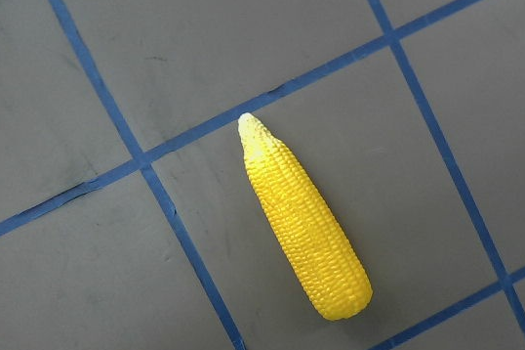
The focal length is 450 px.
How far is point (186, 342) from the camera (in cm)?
39.2
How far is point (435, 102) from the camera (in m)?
0.40
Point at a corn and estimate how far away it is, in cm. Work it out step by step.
Pixel: (328, 269)
Edge pixels: (242, 114), (353, 314)
Size in the image = √((353 − 242)² + (314 − 114)²) = 229 px
Actual size ≈ 18.2 cm
Depth = focal length × actual size / size in the image = 450 × 18.2 / 229 = 35.8 cm
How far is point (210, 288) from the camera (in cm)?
39.1
